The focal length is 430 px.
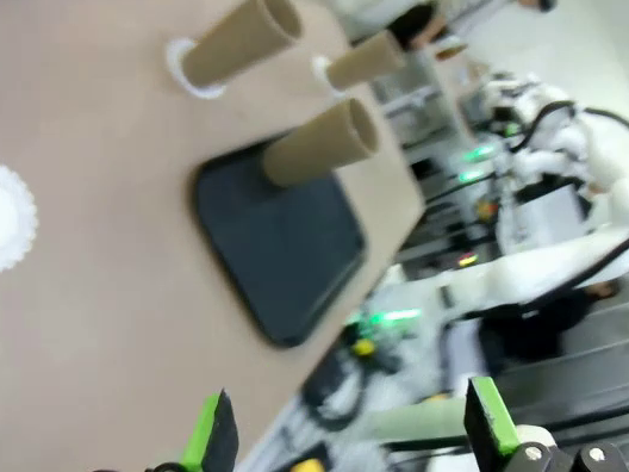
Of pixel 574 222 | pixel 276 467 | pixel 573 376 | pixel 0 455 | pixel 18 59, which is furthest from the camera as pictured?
pixel 573 376

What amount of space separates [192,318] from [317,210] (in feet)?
1.044

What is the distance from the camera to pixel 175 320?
17.00 inches

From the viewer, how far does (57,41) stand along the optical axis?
15.20 inches

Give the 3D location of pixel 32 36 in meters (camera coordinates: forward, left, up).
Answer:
(0.359, 0.302, 0.213)

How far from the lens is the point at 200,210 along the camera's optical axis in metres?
0.490

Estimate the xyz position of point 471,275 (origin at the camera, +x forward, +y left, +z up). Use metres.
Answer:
(0.968, -0.366, -0.093)

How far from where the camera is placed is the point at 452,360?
1.142m

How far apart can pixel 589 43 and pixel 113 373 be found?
5.399 m

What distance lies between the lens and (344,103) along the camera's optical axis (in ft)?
1.764

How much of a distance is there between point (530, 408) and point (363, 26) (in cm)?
375.2

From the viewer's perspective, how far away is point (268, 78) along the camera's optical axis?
0.710 m

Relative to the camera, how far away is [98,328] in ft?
1.173

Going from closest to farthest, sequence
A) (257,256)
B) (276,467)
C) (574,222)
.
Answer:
1. (257,256)
2. (276,467)
3. (574,222)

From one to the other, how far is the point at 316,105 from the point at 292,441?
0.620 m

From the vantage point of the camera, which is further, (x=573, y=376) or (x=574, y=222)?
(x=573, y=376)

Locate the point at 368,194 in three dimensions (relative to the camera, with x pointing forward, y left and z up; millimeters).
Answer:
(884, -111, 84)

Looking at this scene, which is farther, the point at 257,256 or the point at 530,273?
the point at 530,273

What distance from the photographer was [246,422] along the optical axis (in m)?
0.459

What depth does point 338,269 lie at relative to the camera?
702 millimetres

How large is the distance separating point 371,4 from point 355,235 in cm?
348.5

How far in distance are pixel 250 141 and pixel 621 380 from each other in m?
3.779
